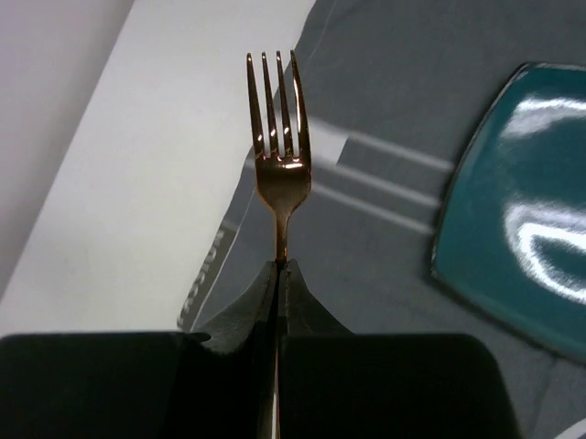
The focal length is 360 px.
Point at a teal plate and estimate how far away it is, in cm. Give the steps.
Pixel: (509, 251)
Opposite edges: (509, 81), (509, 324)
Size in pixels = 324 − 81 = 243 px
Actual size ≈ 16.7 cm
Distance = focal length × actual size ÷ size in pixels = 360 × 16.7 ÷ 243 = 24.7 cm
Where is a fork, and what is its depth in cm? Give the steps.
Pixel: (284, 174)
Opposite edges: (255, 160), (310, 156)
Size in pixels = √((310 − 255)² + (160 − 156)²) = 55 px
Actual size ≈ 2.1 cm
Distance = focal length × actual size ÷ size in pixels = 360 × 2.1 ÷ 55 = 13.7 cm
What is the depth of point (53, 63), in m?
0.410
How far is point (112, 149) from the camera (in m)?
0.407
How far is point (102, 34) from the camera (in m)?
0.442
